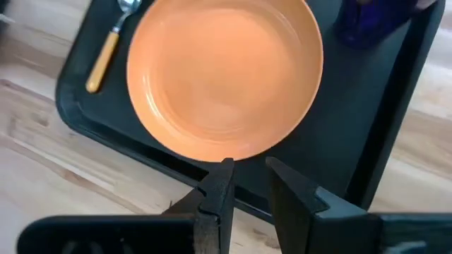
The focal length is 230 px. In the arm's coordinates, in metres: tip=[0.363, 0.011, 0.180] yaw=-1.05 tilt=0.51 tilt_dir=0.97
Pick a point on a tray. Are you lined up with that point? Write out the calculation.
Tray: at (336, 147)
Spot straight below the gripper: (275, 156)
Offset right in the image ≈ 0.075 m
Offset up in the image ≈ 0.010 m
Image right, in the arm's axes = (cos(yaw), sin(yaw)) = (cos(-1.05), sin(-1.05)) = (0.498, -0.867)
Image up, in the arm's axes = (-sin(yaw), cos(yaw)) = (0.867, 0.498)
Move = offset right · image right + offset up · image up = 0.075 · (0.498, -0.867) + 0.010 · (0.867, 0.498) = (0.046, -0.060) m
Goal = tip + move = (0.363, 0.011) + (0.046, -0.060) = (0.409, -0.049) m
Distance to move = √(0.046² + (-0.060)²) = 0.076 m
Lined up (within 0.02 m)? 0.076 ≥ 0.02, so no
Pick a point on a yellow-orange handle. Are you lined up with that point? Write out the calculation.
Yellow-orange handle: at (97, 71)
Spot straight below the gripper: (275, 156)
Offset right in the image ≈ -0.263 m
Offset up in the image ≈ 0.127 m
Image right, in the arm's axes = (cos(yaw), sin(yaw)) = (cos(-1.05), sin(-1.05)) = (0.498, -0.867)
Image up, in the arm's axes = (-sin(yaw), cos(yaw)) = (0.867, 0.498)
Move = offset right · image right + offset up · image up = -0.263 · (0.498, -0.867) + 0.127 · (0.867, 0.498) = (-0.021, 0.291) m
Goal = tip + move = (0.363, 0.011) + (-0.021, 0.291) = (0.342, 0.302) m
Distance to move = √((-0.021)² + 0.291²) = 0.292 m
Lined up (within 0.02 m)? 0.292 ≥ 0.02, so no
